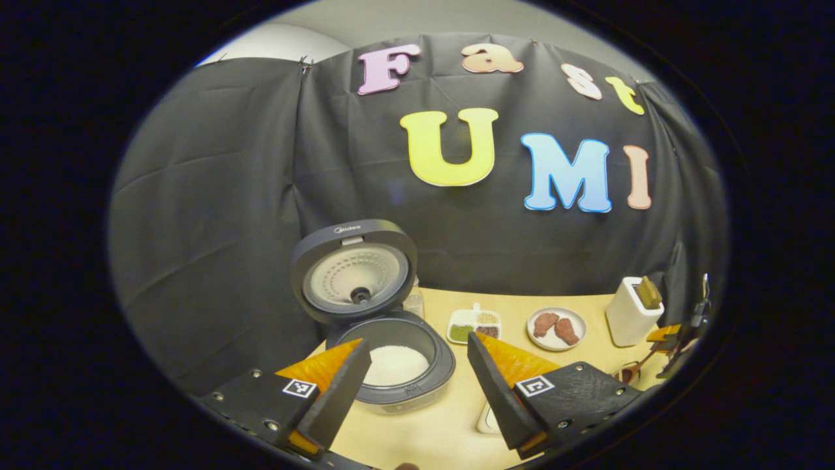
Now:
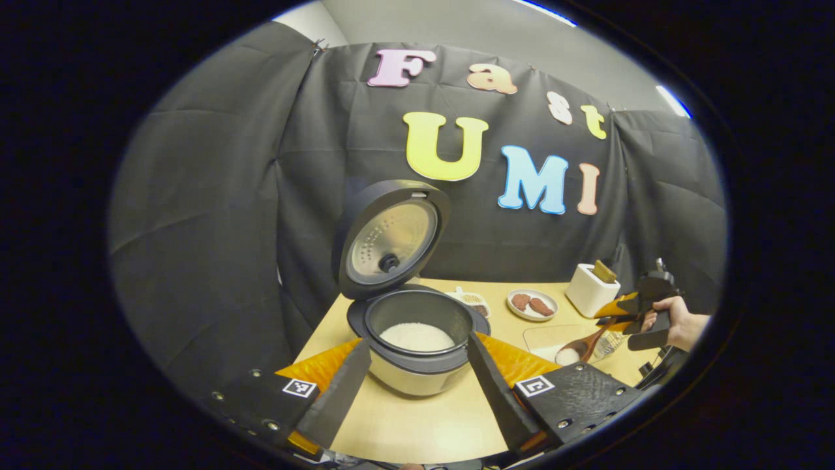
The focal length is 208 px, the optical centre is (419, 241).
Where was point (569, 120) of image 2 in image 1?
[597, 94]
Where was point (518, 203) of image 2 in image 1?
[550, 203]
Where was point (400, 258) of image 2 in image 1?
[373, 290]
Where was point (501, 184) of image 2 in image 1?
[527, 181]
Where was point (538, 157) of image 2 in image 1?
[569, 144]
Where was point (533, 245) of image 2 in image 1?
[572, 252]
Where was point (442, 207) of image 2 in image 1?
[398, 243]
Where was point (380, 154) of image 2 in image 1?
[384, 166]
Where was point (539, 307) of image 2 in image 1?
[565, 331]
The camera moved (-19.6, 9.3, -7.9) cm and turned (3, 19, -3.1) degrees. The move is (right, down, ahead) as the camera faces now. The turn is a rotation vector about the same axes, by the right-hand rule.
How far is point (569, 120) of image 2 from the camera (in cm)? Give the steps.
Match in image 1: (597, 94)
Lens distortion: too large to triangulate
Depth by eye: about 68.3 cm
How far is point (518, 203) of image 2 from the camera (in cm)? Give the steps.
Match in image 1: (550, 203)
Lens distortion: too large to triangulate
Depth by eye: about 83.2 cm
